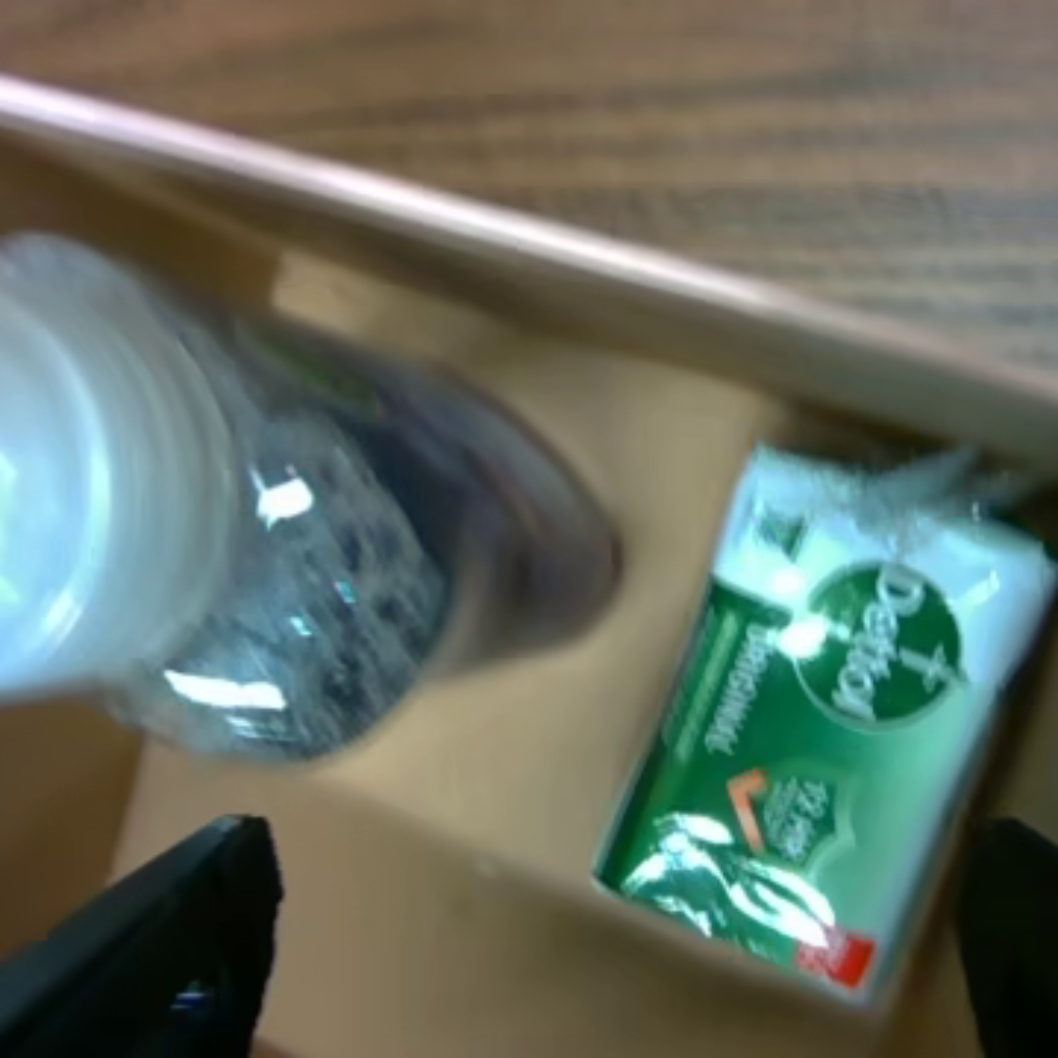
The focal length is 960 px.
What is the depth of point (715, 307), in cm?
10.7
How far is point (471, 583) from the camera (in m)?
0.13
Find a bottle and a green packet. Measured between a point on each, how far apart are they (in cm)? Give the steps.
Bottle: pixel (77, 483), depth ≈ 8.5 cm
Green packet: pixel (877, 601), depth ≈ 16.1 cm
Offset in the image plane ≈ 9.5 cm
Depth offset = 16.1 - 8.5 = 7.6 cm
Total distance = √(offset in the image plane² + depth offset²) = √(9.5² + 7.6²) = 12.2 cm
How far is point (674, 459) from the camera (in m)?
0.20
